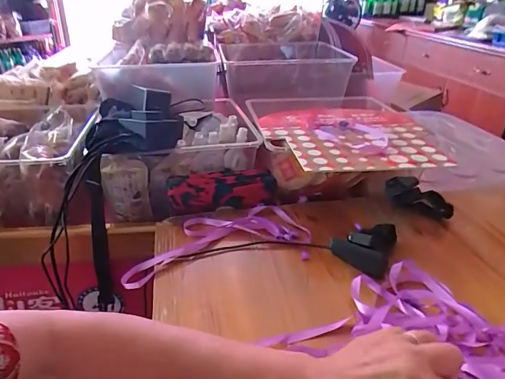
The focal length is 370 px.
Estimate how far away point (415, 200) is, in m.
0.579
